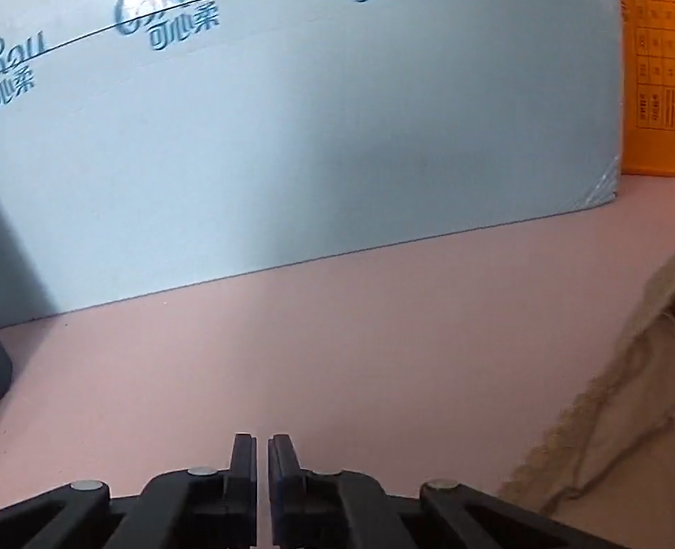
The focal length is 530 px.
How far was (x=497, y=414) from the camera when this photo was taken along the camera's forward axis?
173mm

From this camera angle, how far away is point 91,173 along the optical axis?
229 mm

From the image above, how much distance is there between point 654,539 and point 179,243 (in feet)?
0.78

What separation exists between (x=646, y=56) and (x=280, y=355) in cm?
27.7

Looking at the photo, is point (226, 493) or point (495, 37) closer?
point (226, 493)

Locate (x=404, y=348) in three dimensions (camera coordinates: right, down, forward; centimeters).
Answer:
(2.7, 2.9, 20.9)

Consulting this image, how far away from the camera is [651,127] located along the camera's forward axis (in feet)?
0.94

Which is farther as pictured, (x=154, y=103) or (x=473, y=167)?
(x=473, y=167)

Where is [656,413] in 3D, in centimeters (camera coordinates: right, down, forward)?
(10.0, 3.9, 13.9)

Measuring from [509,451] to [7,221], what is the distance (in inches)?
9.89

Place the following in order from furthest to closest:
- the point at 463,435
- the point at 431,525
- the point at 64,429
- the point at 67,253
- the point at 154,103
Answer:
1. the point at 67,253
2. the point at 154,103
3. the point at 64,429
4. the point at 463,435
5. the point at 431,525

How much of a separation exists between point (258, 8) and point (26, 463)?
21.1 centimetres

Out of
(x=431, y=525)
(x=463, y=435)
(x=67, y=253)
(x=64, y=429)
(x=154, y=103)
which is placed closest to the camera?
(x=431, y=525)

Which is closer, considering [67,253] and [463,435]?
[463,435]

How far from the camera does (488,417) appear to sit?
17.3 cm

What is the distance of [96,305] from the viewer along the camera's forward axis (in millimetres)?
273

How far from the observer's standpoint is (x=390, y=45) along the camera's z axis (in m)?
0.22

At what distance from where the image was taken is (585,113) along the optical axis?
0.804 ft

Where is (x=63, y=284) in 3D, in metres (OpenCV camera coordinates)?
(-0.147, 0.003, 0.261)

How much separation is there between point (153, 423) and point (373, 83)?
17.1 cm

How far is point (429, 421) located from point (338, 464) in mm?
35

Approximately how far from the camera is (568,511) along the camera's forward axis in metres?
0.13

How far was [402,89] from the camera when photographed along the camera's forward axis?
0.751 ft
